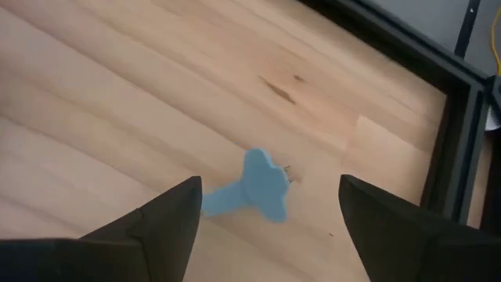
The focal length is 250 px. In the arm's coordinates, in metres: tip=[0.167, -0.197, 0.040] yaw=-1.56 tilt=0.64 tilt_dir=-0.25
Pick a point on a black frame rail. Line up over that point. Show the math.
Black frame rail: pixel (470, 88)
Spot straight below the gripper: (249, 192)
Offset right in the image ~ 0.183 m
Offset up in the image ~ 0.086 m
Image right, in the arm's axes = (cos(yaw), sin(yaw)) = (cos(-1.56), sin(-1.56)) = (0.011, -1.000)
Image up, in the arm's axes = (-sin(yaw), cos(yaw)) = (1.000, 0.011)
Move = offset right * image right + offset up * image up = 0.183 * (0.011, -1.000) + 0.086 * (1.000, 0.011) = (0.088, -0.182) m
Target = tip + move = (0.167, -0.197) + (0.088, -0.182) = (0.255, -0.379) m
Distance to move = sqrt(0.088**2 + (-0.182)**2) = 0.202 m
Already lined up (within 0.02 m)? 0.202 >= 0.02, so no
